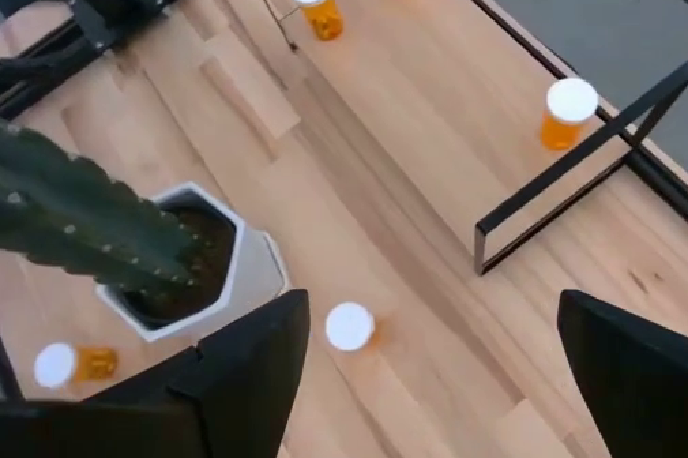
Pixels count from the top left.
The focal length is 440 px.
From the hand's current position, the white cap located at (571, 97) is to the right.
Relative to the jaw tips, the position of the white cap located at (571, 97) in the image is higher.
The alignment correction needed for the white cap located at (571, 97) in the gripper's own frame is 5.8 in right and 1.1 in up.
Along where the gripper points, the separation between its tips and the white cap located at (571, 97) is 12.7 in.
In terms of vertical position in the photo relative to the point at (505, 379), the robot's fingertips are further up.
